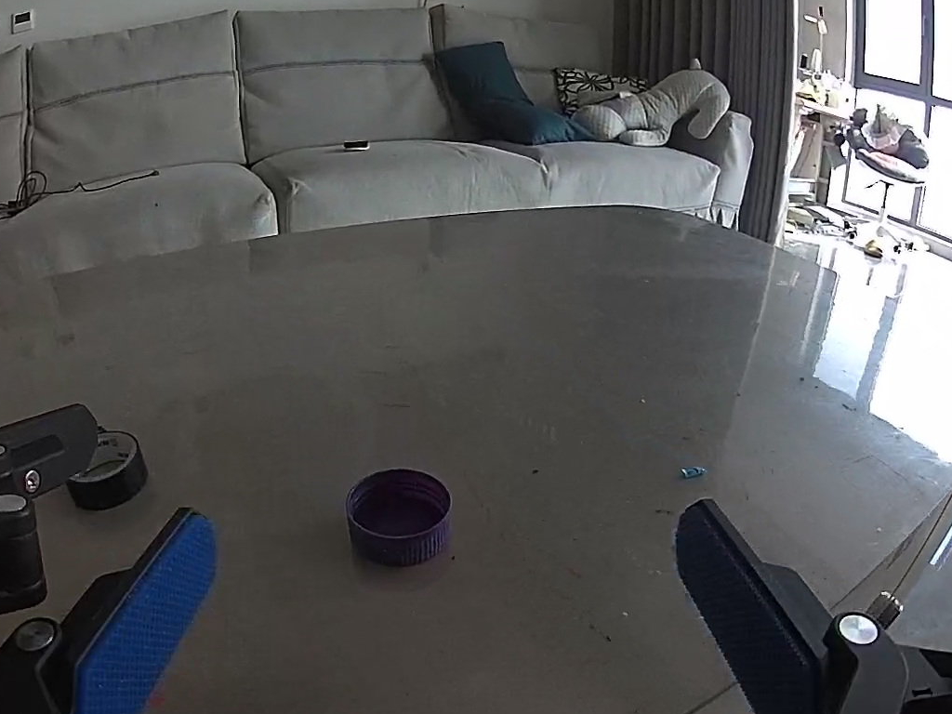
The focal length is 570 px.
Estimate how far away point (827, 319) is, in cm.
47.9
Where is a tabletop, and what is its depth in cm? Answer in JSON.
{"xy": [541, 341], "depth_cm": 42.8}
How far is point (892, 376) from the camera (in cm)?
37.3
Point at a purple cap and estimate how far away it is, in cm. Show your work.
Location: (399, 518)
Endpoints: (346, 518), (449, 518)
Size in pixels = 449 − 346 = 103 px
Real size ≈ 4.6 cm
Depth = focal length × real size / size in pixels = 570 × 4.6 / 103 = 25.5 cm
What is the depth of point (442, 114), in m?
1.900
